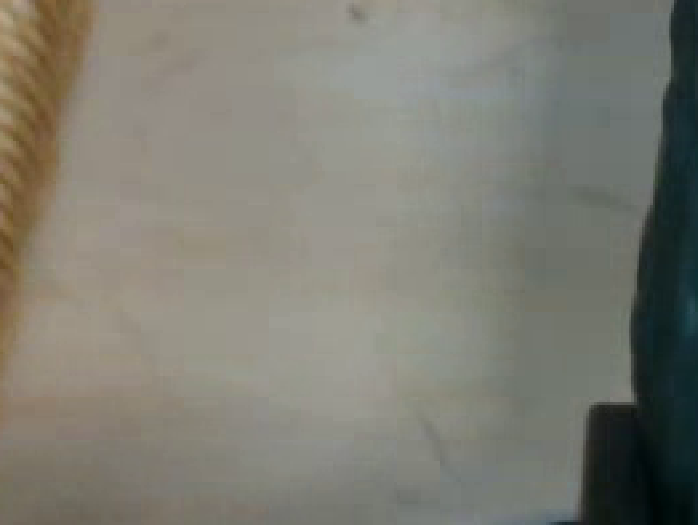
<question>distance from camera to the board located at 352,206?</question>
<answer>276 mm.</answer>
<question>Tell me how far into the scene pixel 430,131 sits, measured from the camera.</question>
<answer>278 mm.</answer>
<question>distance camera pixel 337,235</question>
<answer>275 mm.</answer>
<question>So how far is pixel 518,446 from the board located at 352,206?</question>
<answer>50 mm.</answer>
<question>Depth estimate for pixel 507,211, please.</question>
<answer>272 mm.</answer>
<question>From this vantage point, how far off is pixel 608,89?</question>
<answer>276 mm.</answer>
<question>is pixel 366,441 further away than 100 mm from cam
(yes/no)</question>
<answer>Yes.</answer>
